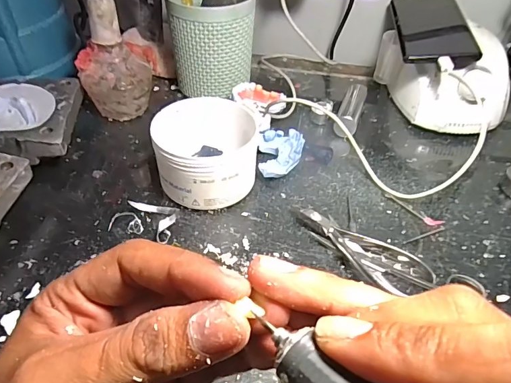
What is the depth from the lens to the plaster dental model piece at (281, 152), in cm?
39.5
